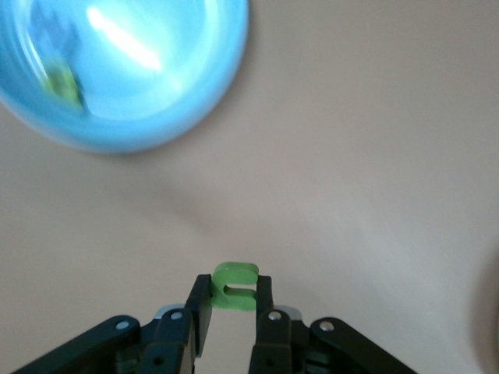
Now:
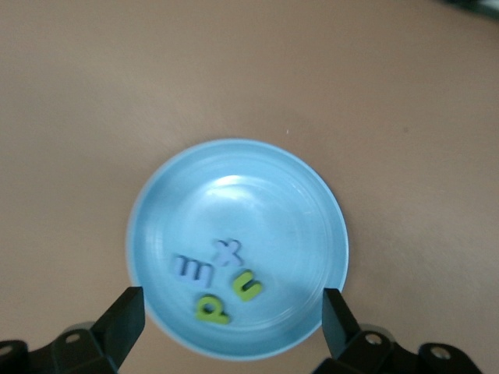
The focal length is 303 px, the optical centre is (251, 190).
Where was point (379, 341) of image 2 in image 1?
on the gripper
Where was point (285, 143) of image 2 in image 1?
out of view
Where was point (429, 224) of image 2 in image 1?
[346, 60]
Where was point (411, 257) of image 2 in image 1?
[316, 92]
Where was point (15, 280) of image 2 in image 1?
out of view
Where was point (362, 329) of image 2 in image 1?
on the gripper
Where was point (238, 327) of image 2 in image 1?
[91, 117]
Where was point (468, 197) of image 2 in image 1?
[395, 42]
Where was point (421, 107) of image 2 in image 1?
out of view
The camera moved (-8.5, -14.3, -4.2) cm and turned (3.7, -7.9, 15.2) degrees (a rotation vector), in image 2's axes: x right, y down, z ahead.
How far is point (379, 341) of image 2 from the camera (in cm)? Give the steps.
Match in image 1: it moves with the camera, so can't triangulate
Depth ≈ 10.2 cm
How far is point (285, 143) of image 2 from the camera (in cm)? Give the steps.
Match in image 1: out of view, so can't triangulate
Depth ≈ 29.0 cm
